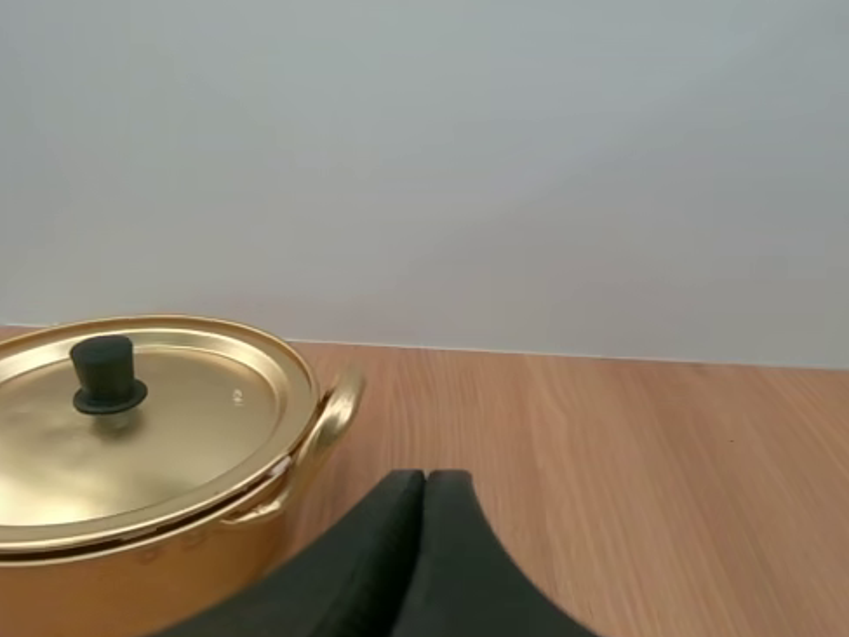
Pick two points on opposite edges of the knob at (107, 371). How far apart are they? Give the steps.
Actual size ≈ 3.2 cm
Edges: (105, 336), (111, 414)
Apparent size = √((111 − 105)² + (414 − 336)²) = 78 px
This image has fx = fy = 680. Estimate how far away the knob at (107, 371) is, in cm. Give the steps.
Distance = focal length × actual size ÷ apparent size = 680 × 3.2 ÷ 78 = 27.9 cm
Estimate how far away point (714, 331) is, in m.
0.511
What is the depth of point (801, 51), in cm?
42.7
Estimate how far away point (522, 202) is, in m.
0.459
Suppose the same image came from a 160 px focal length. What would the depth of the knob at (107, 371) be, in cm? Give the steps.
Distance = focal length × actual size ÷ apparent size = 160 × 3.2 ÷ 78 = 6.6 cm
